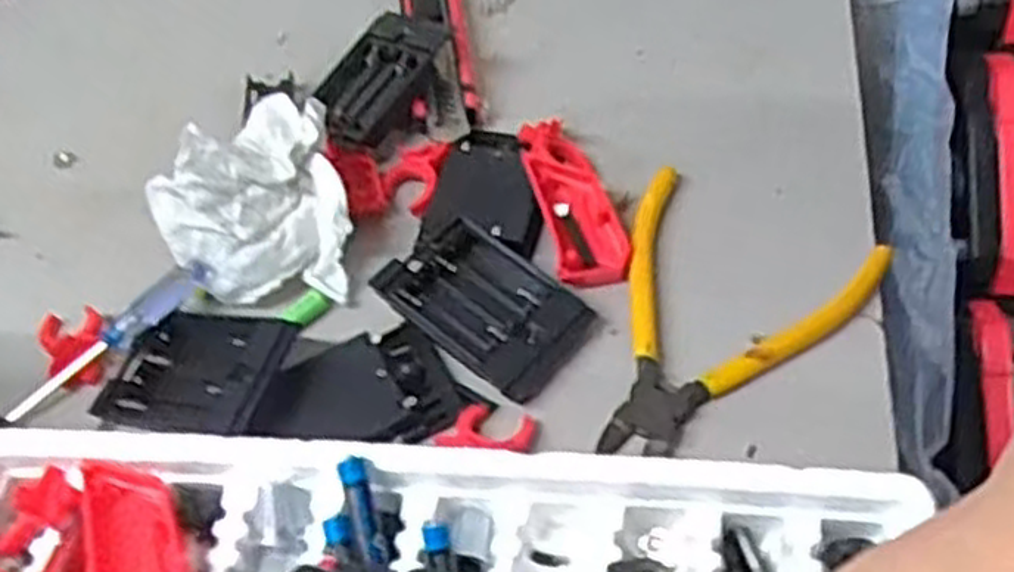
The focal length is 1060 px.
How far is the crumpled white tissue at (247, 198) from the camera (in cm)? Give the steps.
Endpoints: (257, 102), (255, 303)
True span ≈ 8.8 cm
Span in pixels = √((257 - 255)² + (303 - 102)²) = 201 px
Distance from the camera = focal length × true span / span in pixels = 1060 × 8.8 / 201 = 46.4 cm
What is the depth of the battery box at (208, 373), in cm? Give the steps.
Endpoints: (90, 413), (300, 328)
True span ≈ 9.3 cm
Span in pixels = √((300 - 90)² + (413 - 328)²) = 227 px
Distance from the camera = focal length × true span / span in pixels = 1060 × 9.3 / 227 = 43.4 cm
